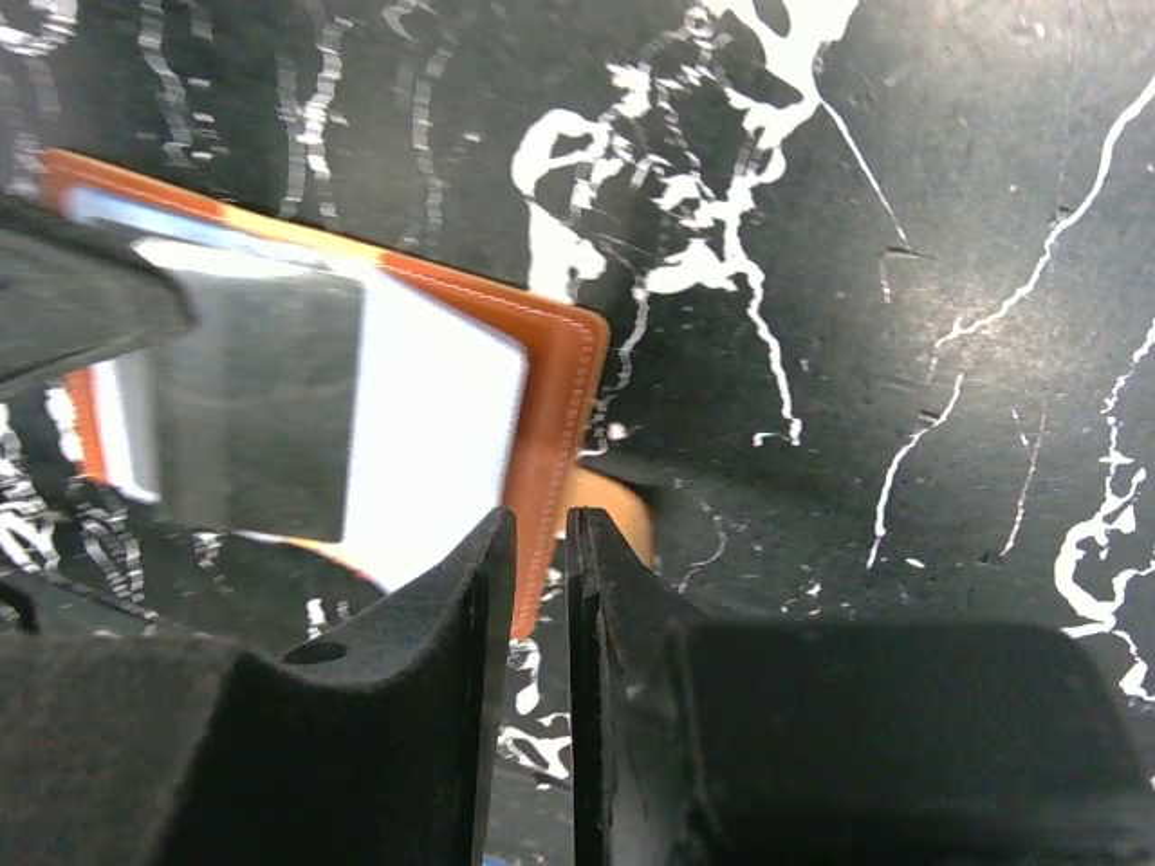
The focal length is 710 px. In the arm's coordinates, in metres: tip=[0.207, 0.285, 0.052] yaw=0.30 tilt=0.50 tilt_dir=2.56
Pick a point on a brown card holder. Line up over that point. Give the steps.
Brown card holder: at (563, 338)
Spot straight below the gripper: (592, 438)
Offset right in the picture ≈ -0.007 m
Offset up in the picture ≈ 0.027 m
Picture right, in the arm's axes = (cos(yaw), sin(yaw)) = (cos(0.30), sin(0.30)) = (0.955, 0.296)
Picture up, in the arm's axes = (-sin(yaw), cos(yaw)) = (-0.296, 0.955)
Move = offset right * picture right + offset up * picture up = -0.007 * (0.955, 0.296) + 0.027 * (-0.296, 0.955) = (-0.015, 0.024) m
Target = tip + move = (0.207, 0.285) + (-0.015, 0.024) = (0.192, 0.309) m
Distance to move = sqrt((-0.015)^2 + 0.024^2) = 0.028 m
Lined up to begin with (within 0.02 m)? 0.028 >= 0.02, so no
